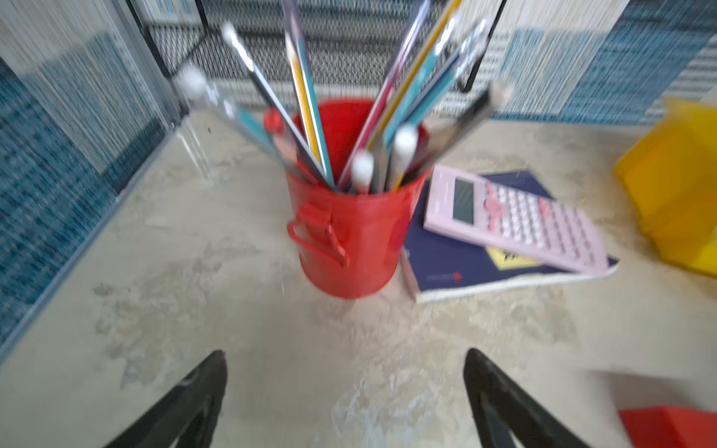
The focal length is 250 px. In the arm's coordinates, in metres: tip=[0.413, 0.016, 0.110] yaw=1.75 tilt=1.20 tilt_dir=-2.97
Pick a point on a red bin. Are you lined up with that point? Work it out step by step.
Red bin: at (347, 230)
Going straight down, the gripper lands at: (338, 402)
Error right in the picture ≈ 0.003 m
Error up in the picture ≈ 0.062 m
Picture right, in the arm's axes = (cos(yaw), sin(yaw)) = (cos(1.75), sin(1.75)) = (-0.178, 0.984)
Picture up, in the arm's axes = (-sin(yaw), cos(yaw)) = (-0.984, -0.178)
Move = error right × picture right + error up × picture up = 0.003 × (-0.178, 0.984) + 0.062 × (-0.984, -0.178) = (-0.062, -0.008) m
New position = tip + move = (0.413, 0.016) + (-0.062, -0.008) = (0.351, 0.008) m
Distance to move = √((-0.062)² + (-0.008)²) = 0.063 m
Lined up (within 0.02 m)? 0.063 ≥ 0.02, so no
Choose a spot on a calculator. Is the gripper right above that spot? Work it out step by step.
Calculator: at (479, 212)
Going straight down, the gripper lands at: (338, 402)
Error right in the picture ≈ 0.130 m
Error up in the picture ≈ 0.134 m
Picture right, in the arm's axes = (cos(yaw), sin(yaw)) = (cos(1.75), sin(1.75)) = (-0.178, 0.984)
Picture up, in the arm's axes = (-sin(yaw), cos(yaw)) = (-0.984, -0.178)
Move = error right × picture right + error up × picture up = 0.130 × (-0.178, 0.984) + 0.134 × (-0.984, -0.178) = (-0.155, 0.104) m
New position = tip + move = (0.413, 0.016) + (-0.155, 0.104) = (0.258, 0.120) m
Distance to move = √((-0.155)² + 0.104²) = 0.187 m
Lined up (within 0.02 m)? 0.187 ≥ 0.02, so no
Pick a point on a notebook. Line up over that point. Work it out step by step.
Notebook: at (452, 268)
Going straight down, the gripper lands at: (338, 402)
Error right in the picture ≈ 0.094 m
Error up in the picture ≈ 0.085 m
Picture right, in the arm's axes = (cos(yaw), sin(yaw)) = (cos(1.75), sin(1.75)) = (-0.178, 0.984)
Picture up, in the arm's axes = (-sin(yaw), cos(yaw)) = (-0.984, -0.178)
Move = error right × picture right + error up × picture up = 0.094 × (-0.178, 0.984) + 0.085 × (-0.984, -0.178) = (-0.100, 0.077) m
New position = tip + move = (0.413, 0.016) + (-0.100, 0.077) = (0.313, 0.093) m
Distance to move = √((-0.100)² + 0.077²) = 0.126 m
Lined up to begin with (within 0.02 m)? 0.126 ≥ 0.02, so no
